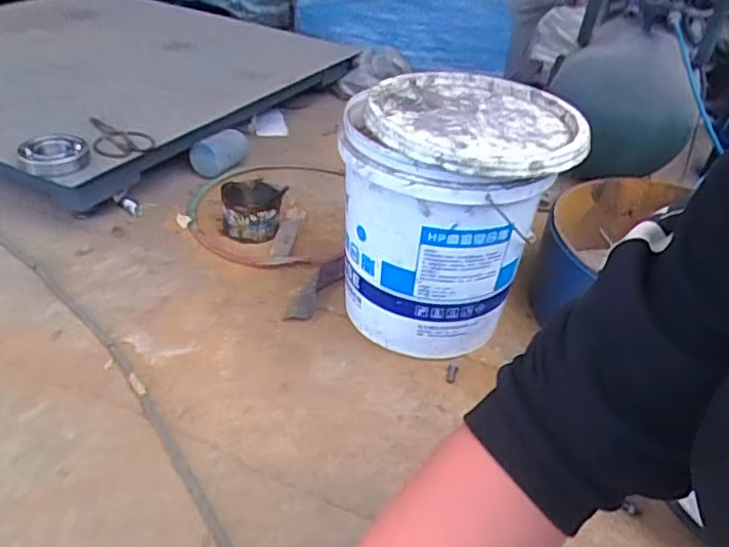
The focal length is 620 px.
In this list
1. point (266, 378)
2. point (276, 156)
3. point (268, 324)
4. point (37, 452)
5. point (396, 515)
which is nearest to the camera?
point (396, 515)

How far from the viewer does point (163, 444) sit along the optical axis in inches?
28.10

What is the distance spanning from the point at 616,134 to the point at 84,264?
1.01m

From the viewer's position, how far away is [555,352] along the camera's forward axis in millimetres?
367

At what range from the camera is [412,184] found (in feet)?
2.33

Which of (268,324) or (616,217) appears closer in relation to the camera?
(268,324)

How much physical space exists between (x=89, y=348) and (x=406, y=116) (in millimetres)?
524

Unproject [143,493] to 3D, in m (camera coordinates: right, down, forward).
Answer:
(-0.239, 0.238, 0.668)

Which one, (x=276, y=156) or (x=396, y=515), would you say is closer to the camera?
(x=396, y=515)

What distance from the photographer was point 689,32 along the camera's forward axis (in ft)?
3.93

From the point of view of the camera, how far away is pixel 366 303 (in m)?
0.86

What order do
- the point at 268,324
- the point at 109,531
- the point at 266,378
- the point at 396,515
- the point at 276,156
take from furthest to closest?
the point at 276,156 → the point at 268,324 → the point at 266,378 → the point at 109,531 → the point at 396,515

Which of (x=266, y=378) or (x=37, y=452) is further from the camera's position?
(x=266, y=378)

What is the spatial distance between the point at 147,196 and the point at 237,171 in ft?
0.67

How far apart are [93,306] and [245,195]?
0.34 meters

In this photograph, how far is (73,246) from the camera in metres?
1.02

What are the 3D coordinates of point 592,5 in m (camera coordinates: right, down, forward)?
(0.455, -0.535, 1.231)

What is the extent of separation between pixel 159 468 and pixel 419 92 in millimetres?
583

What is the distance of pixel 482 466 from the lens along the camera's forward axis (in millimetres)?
381

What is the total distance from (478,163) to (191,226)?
0.59 metres

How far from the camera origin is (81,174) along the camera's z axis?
100.2cm

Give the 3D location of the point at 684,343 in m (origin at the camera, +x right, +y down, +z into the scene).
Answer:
(0.161, 0.035, 0.310)
